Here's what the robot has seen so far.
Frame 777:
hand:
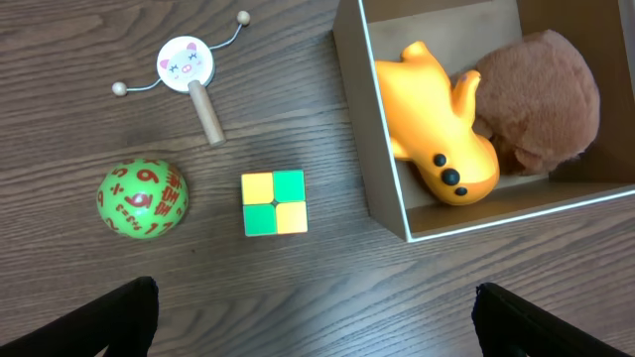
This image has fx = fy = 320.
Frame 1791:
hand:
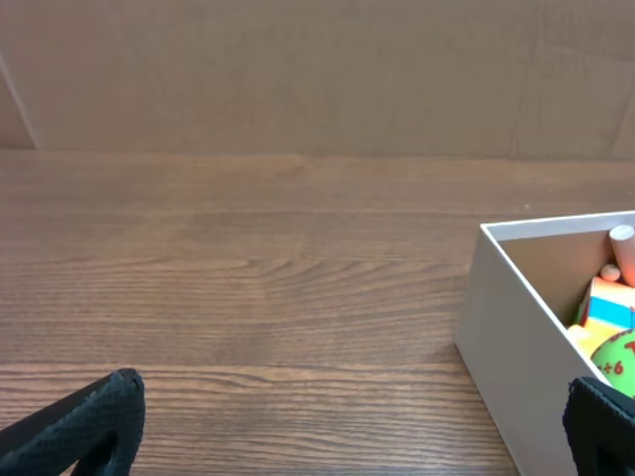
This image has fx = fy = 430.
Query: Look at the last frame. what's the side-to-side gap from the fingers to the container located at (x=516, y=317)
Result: 8 cm right
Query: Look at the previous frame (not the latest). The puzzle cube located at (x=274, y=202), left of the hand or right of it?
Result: left
